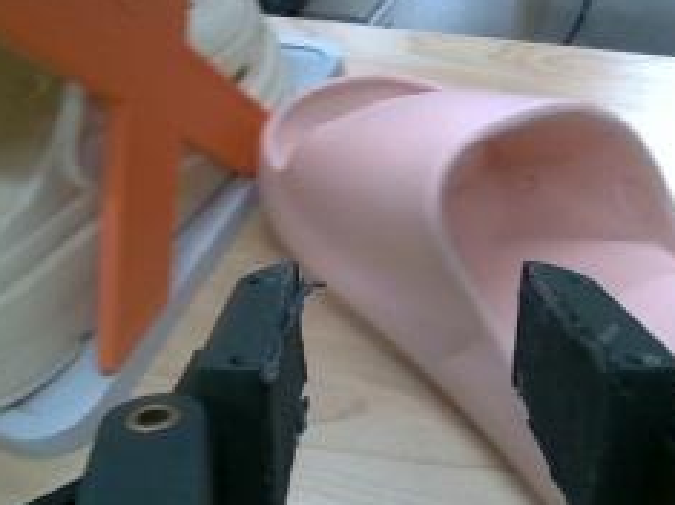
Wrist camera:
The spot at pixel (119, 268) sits 20.8 centimeters from the camera.
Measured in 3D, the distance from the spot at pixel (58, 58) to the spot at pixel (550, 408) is 15.1 centimeters.
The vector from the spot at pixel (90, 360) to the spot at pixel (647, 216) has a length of 20.0 centimeters.
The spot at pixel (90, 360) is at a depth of 22.4 centimeters.
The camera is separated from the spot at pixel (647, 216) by 20.7 centimeters.
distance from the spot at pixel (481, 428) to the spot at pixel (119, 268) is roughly 12.9 centimeters
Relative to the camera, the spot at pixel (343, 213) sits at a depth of 20.8 centimeters.
